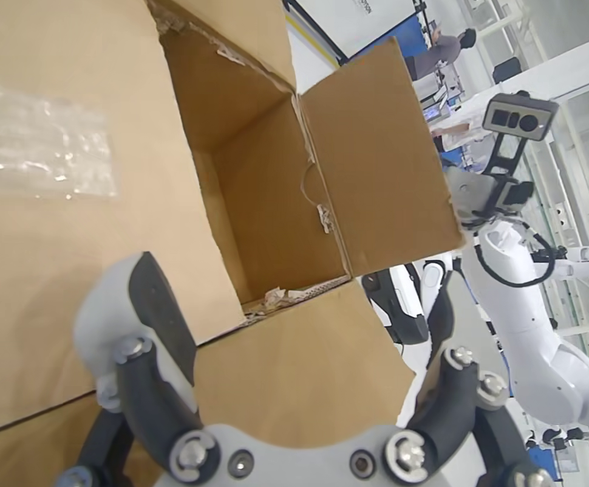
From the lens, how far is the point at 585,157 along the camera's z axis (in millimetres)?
4690

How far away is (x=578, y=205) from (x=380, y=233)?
6.75 metres

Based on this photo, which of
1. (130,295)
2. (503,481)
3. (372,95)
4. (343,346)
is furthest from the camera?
(372,95)

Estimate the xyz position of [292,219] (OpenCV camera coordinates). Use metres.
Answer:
(-0.001, -0.029, 0.363)

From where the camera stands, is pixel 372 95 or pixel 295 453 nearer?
pixel 295 453

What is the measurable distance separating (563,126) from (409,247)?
6.84 meters

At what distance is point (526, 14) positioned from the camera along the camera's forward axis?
4.42 m

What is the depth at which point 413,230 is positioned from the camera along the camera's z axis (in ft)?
1.04

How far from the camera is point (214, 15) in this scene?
255 millimetres

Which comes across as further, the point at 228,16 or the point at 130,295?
the point at 228,16

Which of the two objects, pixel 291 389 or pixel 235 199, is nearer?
pixel 291 389

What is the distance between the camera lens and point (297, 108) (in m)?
0.35

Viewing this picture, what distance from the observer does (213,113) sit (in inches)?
13.84

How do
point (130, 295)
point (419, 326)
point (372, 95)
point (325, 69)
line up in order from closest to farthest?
point (130, 295), point (372, 95), point (419, 326), point (325, 69)

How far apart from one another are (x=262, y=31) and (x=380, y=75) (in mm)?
138

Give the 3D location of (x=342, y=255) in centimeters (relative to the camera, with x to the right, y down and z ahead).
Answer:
(5.7, 1.3, 33.5)

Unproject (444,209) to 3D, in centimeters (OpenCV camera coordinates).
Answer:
(16.0, -3.6, 30.5)

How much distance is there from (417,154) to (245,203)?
0.22m

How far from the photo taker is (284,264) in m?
0.37

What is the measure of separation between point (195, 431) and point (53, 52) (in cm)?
17.2

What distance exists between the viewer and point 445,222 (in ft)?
1.00

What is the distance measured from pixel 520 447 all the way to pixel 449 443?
2.2 cm

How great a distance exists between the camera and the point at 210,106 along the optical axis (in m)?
0.34
